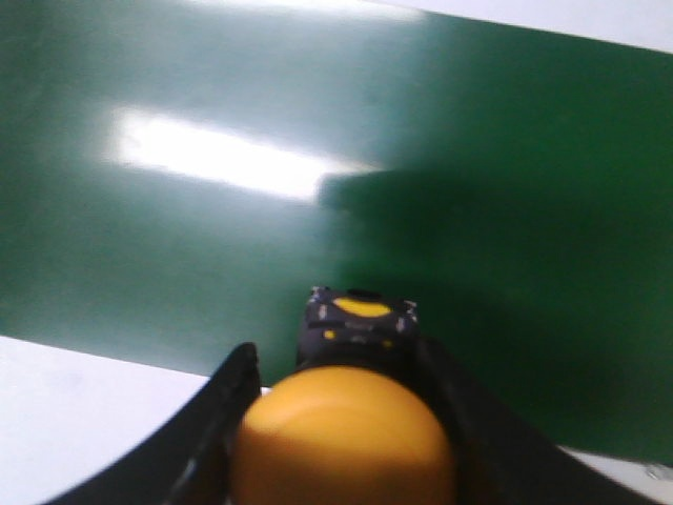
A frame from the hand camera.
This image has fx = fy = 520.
Operator: How far does the camera sit from the spot at pixel column 378, row 125 (cm)?
Robot: approx. 18.8 centimeters
Operator: How far does the camera sit from the spot at pixel column 190, row 120 (cm)?
Robot: approx. 19.3 centimeters
Operator: How far does the camera sit from the spot at pixel column 256, row 54 (cm)?
Robot: approx. 18.9 centimeters
Operator: How far does the camera sit from the spot at pixel column 118, row 29 (cm)?
Robot: approx. 19.2 centimeters
